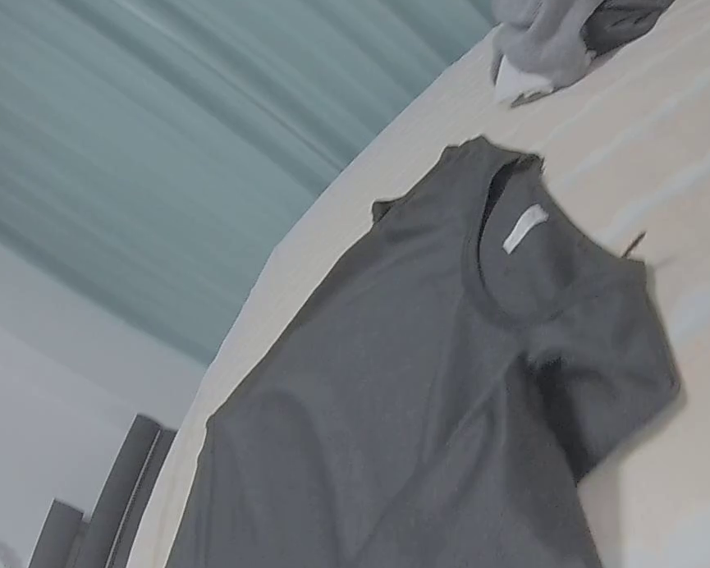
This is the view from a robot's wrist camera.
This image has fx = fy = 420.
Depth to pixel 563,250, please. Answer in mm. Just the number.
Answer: 200
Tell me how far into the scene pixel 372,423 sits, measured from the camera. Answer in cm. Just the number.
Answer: 24.7
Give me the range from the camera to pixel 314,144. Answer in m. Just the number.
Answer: 1.792
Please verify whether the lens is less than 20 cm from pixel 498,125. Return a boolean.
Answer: false
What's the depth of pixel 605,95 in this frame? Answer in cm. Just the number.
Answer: 28.6
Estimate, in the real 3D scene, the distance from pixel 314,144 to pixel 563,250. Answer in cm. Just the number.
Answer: 170.5
